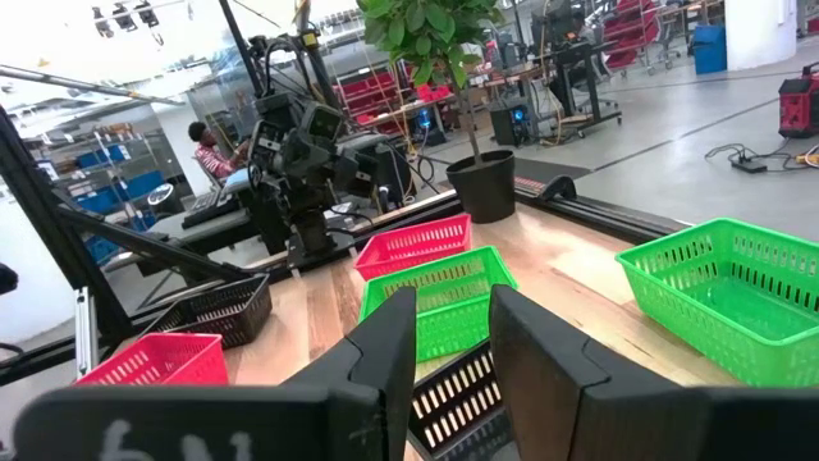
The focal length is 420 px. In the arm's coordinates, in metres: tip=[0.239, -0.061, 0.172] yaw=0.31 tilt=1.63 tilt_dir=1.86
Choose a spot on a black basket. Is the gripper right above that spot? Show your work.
Black basket: pixel (458, 423)
Where the gripper would land: below the image
Gap right in the image: about -0.028 m
Gap up in the image: about 0.145 m
Image right, in the arm's axes = (cos(yaw), sin(yaw)) = (cos(0.31), sin(0.31)) = (0.952, 0.305)
Image up, in the arm's axes = (-sin(yaw), cos(yaw)) = (-0.305, 0.952)
Move = gap right * image right + gap up * image up = -0.028 * (0.952, 0.305) + 0.145 * (-0.305, 0.952) = (-0.071, 0.130) m
New position = tip + move = (0.239, -0.061) + (-0.071, 0.130) = (0.168, 0.069) m
Distance to move = sqrt((-0.071)^2 + 0.130^2) = 0.148 m
Lined up (within 0.02 m)? 0.148 >= 0.02, so no
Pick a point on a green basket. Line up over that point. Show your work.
Green basket: pixel (723, 281)
Where the gripper would land: below the image
Gap right in the image: about 0.227 m
Gap up in the image: about 0.241 m
Image right, in the arm's axes = (cos(yaw), sin(yaw)) = (cos(0.31), sin(0.31)) = (0.952, 0.305)
Image up, in the arm's axes = (-sin(yaw), cos(yaw)) = (-0.305, 0.952)
Move = gap right * image right + gap up * image up = 0.227 * (0.952, 0.305) + 0.241 * (-0.305, 0.952) = (0.143, 0.299) m
New position = tip + move = (0.239, -0.061) + (0.143, 0.299) = (0.382, 0.238) m
Distance to move = sqrt(0.143^2 + 0.299^2) = 0.331 m
Lined up before moving (within 0.02 m)? 0.331 >= 0.02, so no
